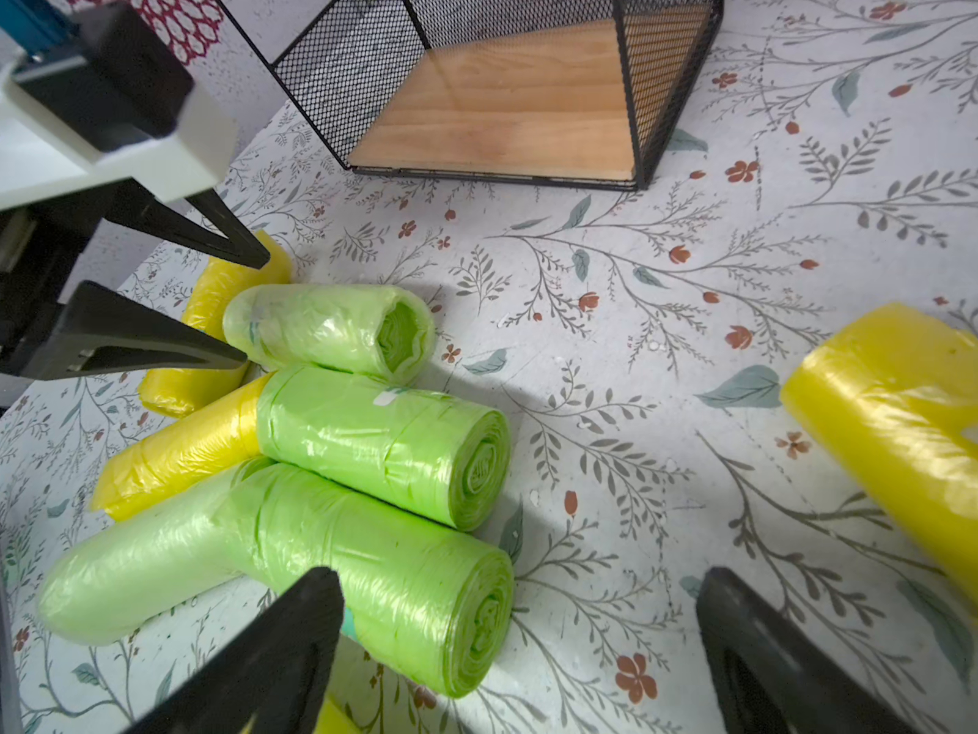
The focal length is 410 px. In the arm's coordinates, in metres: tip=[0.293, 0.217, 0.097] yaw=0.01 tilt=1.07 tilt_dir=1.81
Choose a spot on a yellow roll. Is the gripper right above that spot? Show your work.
Yellow roll: pixel (926, 445)
Going straight down, the gripper lands at: (602, 612)
Offset right in the picture ≈ 0.105 m
Offset up in the picture ≈ 0.035 m
Picture right, in the arm's axes = (cos(yaw), sin(yaw)) = (cos(0.01), sin(0.01)) = (1.000, 0.010)
Picture up, in the arm's axes = (-sin(yaw), cos(yaw)) = (-0.010, 1.000)
Move = offset right × picture right + offset up × picture up = 0.105 × (1.000, 0.010) + 0.035 × (-0.010, 1.000) = (0.105, 0.036) m
New position = tip + move = (0.293, 0.217) + (0.105, 0.036) = (0.398, 0.253) m
Distance to move = √(0.105² + 0.036²) = 0.111 m
Lined up (within 0.02 m)? 0.111 ≥ 0.02, so no
